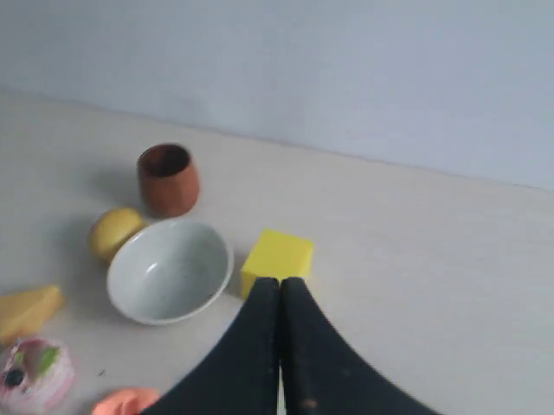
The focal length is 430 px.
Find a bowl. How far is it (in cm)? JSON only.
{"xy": [171, 270], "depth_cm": 48.9}
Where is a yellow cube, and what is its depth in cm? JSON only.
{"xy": [281, 255], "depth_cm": 46.5}
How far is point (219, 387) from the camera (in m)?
0.067
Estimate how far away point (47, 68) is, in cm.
71.2
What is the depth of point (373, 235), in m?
0.549
